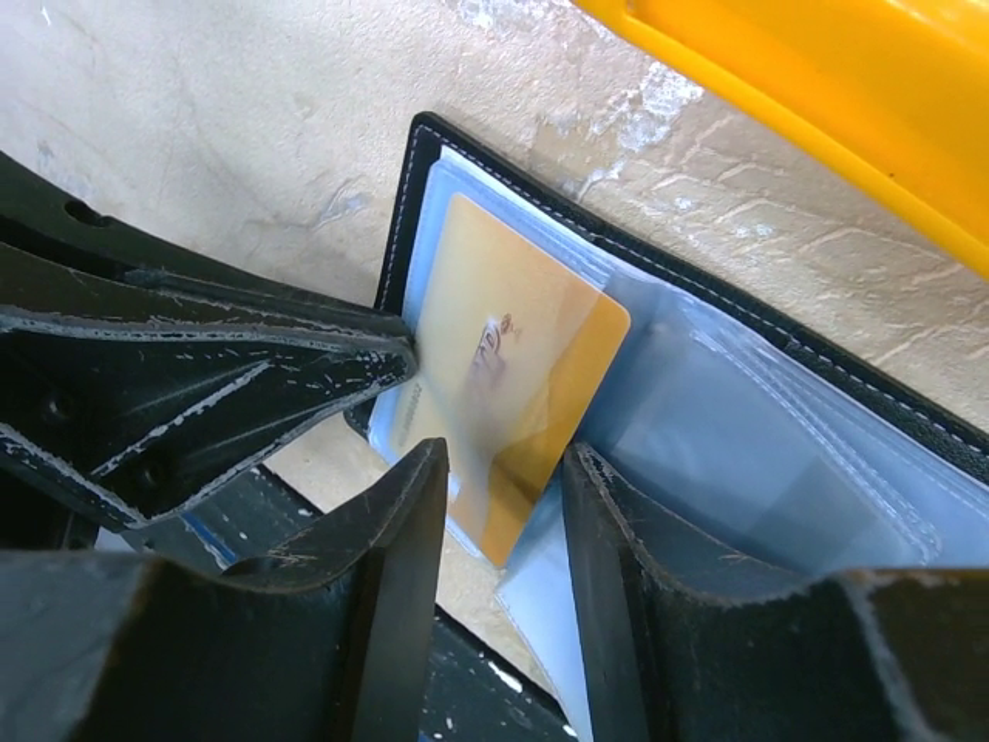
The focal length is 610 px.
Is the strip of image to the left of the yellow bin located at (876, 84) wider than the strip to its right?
yes
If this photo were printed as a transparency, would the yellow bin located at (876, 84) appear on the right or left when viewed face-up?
right
